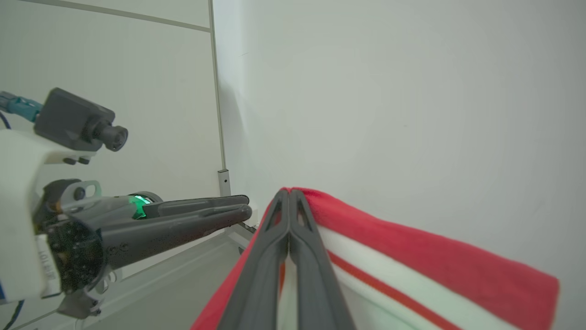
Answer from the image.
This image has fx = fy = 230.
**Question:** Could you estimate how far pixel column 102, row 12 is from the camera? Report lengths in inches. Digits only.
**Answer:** 18.1

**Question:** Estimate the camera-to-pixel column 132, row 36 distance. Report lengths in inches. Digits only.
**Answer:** 20.2

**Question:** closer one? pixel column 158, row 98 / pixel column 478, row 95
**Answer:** pixel column 478, row 95

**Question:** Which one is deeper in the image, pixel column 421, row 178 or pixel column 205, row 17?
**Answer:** pixel column 205, row 17

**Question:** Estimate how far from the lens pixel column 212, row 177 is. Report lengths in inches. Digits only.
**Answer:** 28.7

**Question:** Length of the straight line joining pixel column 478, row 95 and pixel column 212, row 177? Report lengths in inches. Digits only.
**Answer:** 27.1

